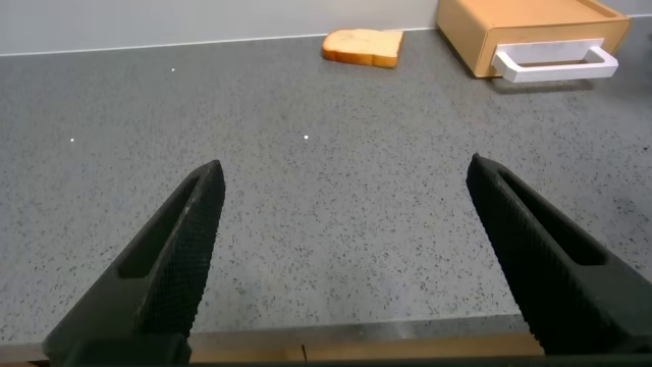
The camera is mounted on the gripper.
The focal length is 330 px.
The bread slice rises 21mm from the counter.
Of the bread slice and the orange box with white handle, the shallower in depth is the orange box with white handle.
